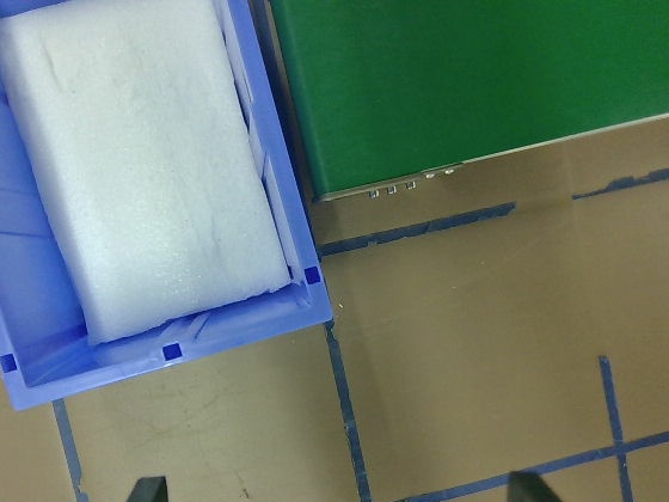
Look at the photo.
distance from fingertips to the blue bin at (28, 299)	277 mm
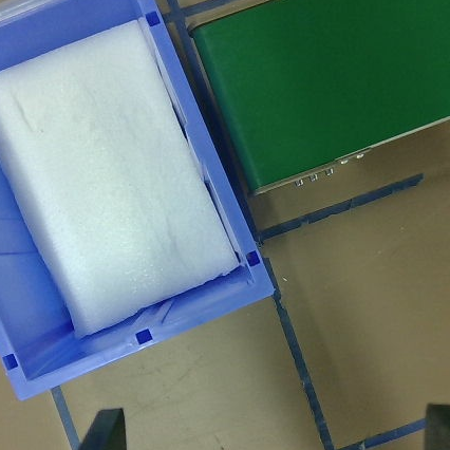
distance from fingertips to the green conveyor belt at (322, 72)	339 mm
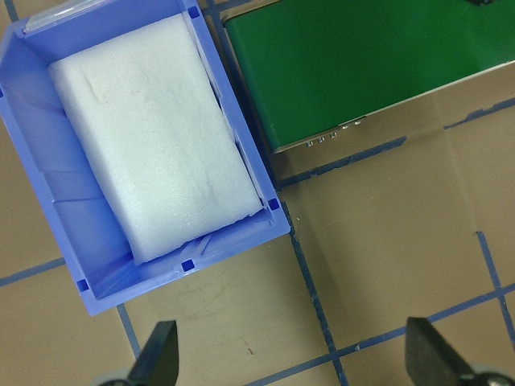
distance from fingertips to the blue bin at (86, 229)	285 mm
